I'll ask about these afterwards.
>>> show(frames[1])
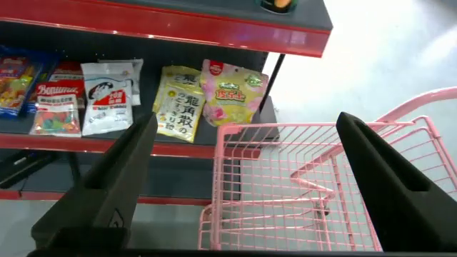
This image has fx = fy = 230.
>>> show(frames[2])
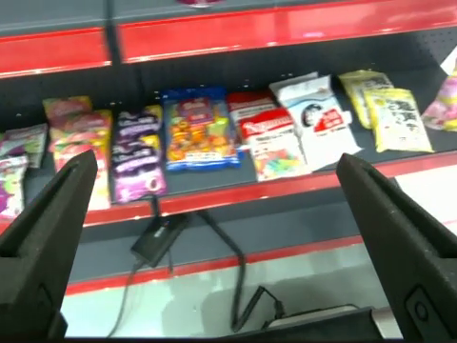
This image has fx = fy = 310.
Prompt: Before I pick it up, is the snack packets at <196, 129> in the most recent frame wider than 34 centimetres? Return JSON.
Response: {"answer": false}

